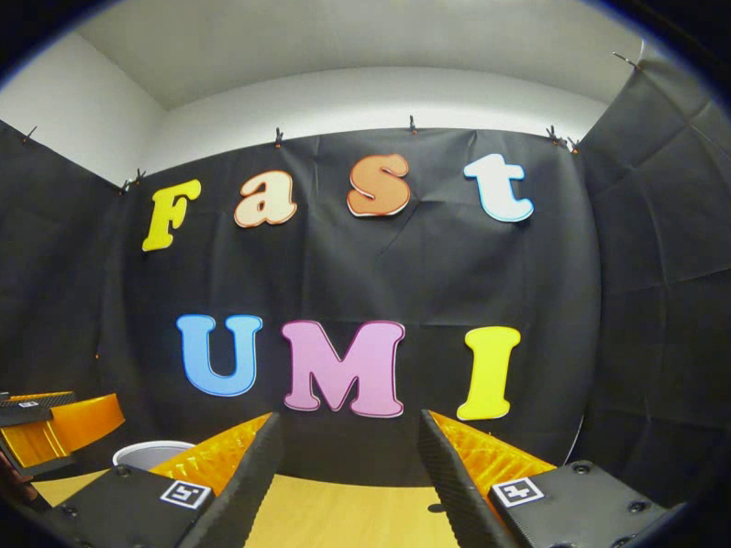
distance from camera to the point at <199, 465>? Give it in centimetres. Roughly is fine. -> 7 cm
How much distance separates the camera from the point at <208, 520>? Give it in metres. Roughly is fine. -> 0.04 m
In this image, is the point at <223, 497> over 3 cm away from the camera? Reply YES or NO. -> YES
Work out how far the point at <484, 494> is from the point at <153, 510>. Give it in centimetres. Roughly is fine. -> 9 cm
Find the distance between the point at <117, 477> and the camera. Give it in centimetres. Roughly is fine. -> 4 cm
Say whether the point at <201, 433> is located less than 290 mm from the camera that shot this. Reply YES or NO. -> NO
